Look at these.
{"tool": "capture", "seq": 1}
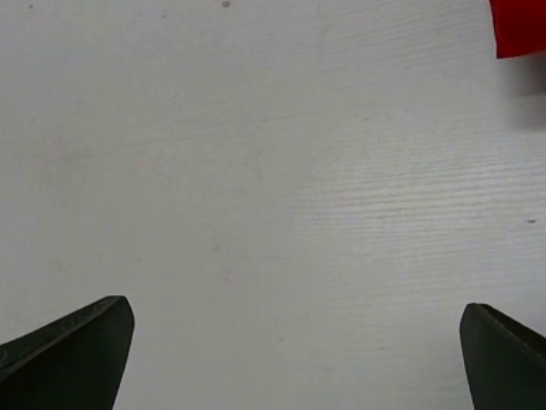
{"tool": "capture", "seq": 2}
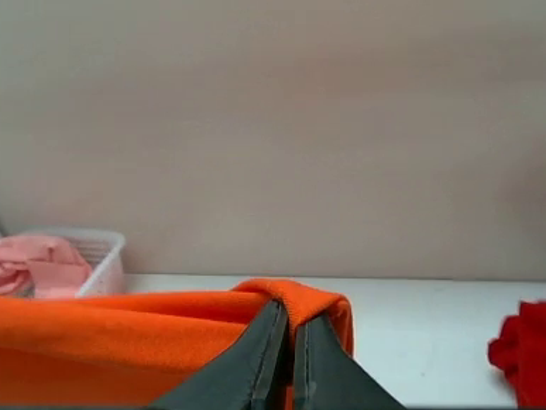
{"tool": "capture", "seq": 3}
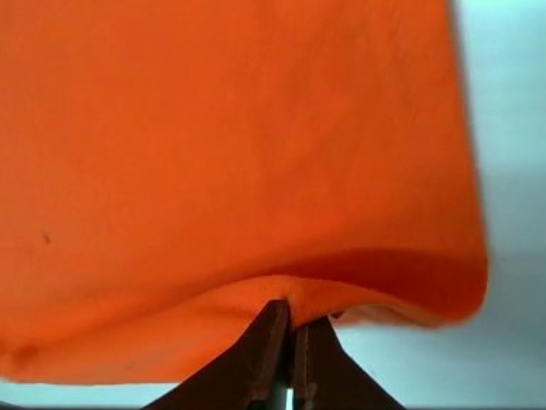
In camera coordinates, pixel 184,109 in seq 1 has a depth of 42 cm.
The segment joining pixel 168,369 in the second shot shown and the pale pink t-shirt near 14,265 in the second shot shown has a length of 90 cm.
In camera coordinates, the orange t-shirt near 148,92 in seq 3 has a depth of 19 cm.
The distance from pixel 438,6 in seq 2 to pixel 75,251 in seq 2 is 72 cm.
